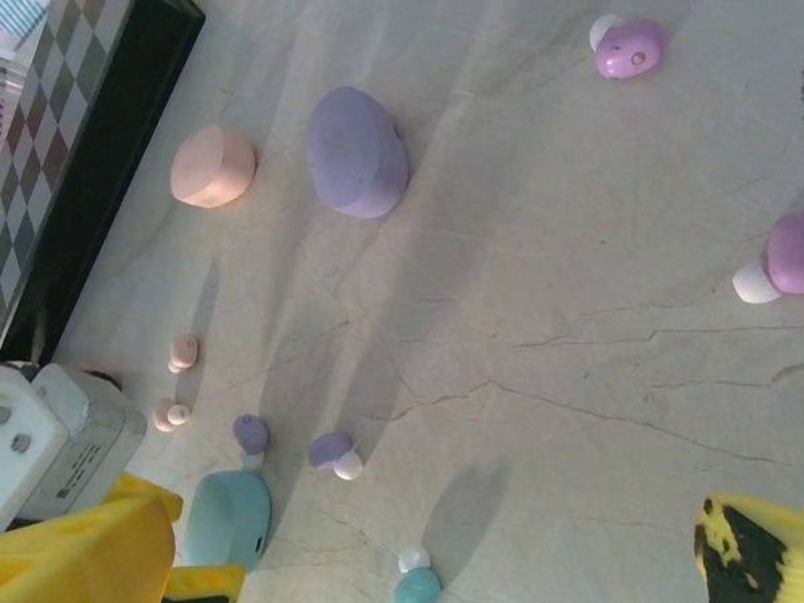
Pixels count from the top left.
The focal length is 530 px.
The pink rounded case at 212,167 is on the left or the right of the end effector? -> Left
Quick one: is the purple oval case at 356,151 leftward of the tool tip? -> Yes
Say the depth of the teal earbud at 418,591. I need it in inches. -> Around 7.8 inches
Would moving the gripper 13 inches in its pointing direction leave it still before the purple oval case at 356,151? -> No
Before grasping the teal earbud at 418,591, what lateral and vertical alignment move is needed? I need it in inches. -> 0.1 inches left, then 4.2 inches down
